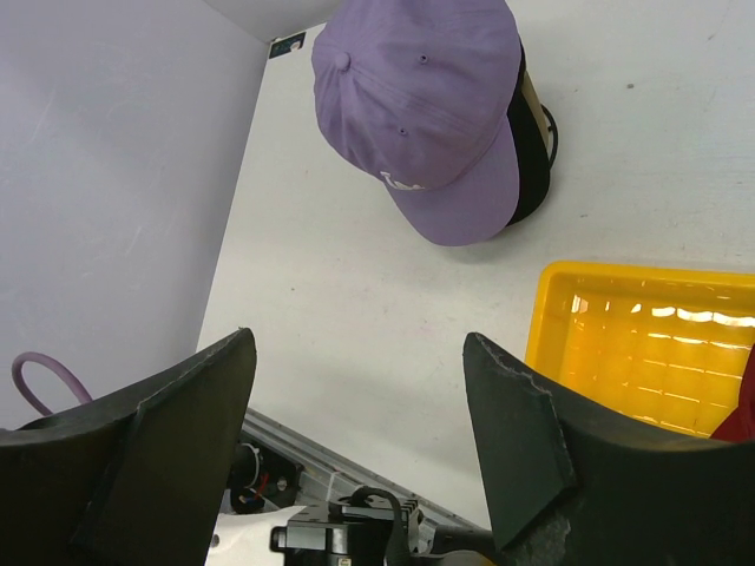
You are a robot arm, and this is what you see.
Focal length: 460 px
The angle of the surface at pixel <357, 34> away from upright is 87°.
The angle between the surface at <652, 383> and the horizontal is 1°.
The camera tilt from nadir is 41°.
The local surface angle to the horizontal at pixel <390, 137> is 61°.
